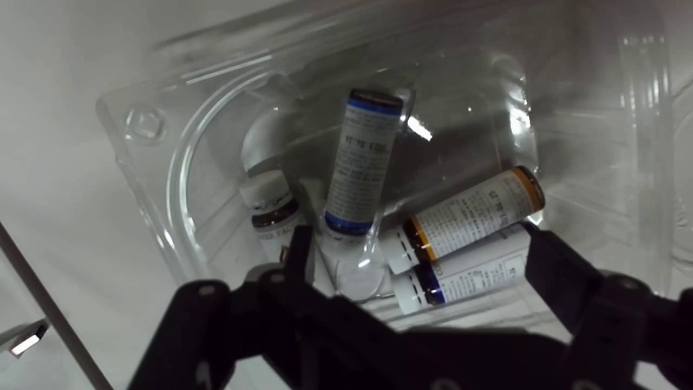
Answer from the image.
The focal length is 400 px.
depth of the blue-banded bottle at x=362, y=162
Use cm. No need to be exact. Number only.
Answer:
17
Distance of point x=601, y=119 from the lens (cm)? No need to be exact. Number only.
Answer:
20
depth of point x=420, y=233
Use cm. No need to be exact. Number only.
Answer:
19
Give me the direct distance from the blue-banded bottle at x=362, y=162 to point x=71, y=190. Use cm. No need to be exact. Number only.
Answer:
14
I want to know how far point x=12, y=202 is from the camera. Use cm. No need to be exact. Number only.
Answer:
19
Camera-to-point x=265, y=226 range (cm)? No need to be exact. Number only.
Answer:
18
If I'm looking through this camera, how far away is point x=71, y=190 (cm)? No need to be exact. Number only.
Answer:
19
